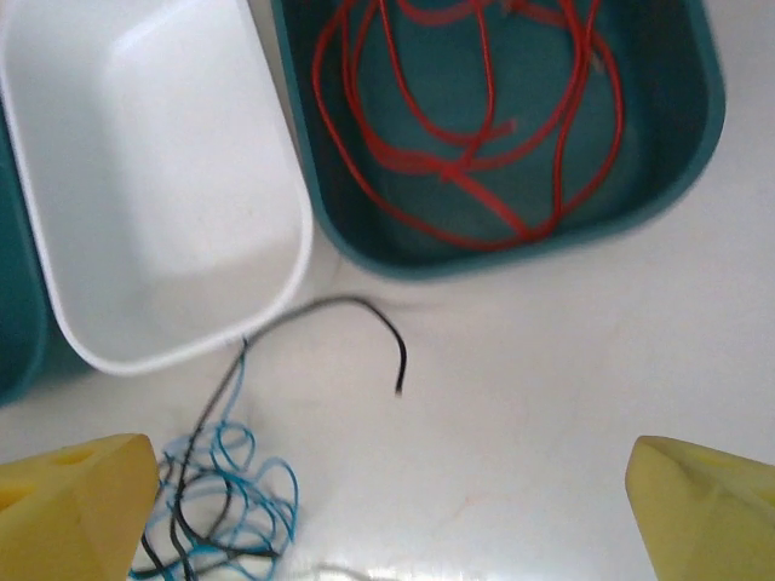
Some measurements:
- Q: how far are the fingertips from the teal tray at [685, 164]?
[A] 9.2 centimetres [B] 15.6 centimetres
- B
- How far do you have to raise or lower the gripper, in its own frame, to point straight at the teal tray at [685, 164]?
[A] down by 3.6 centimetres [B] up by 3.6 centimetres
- B
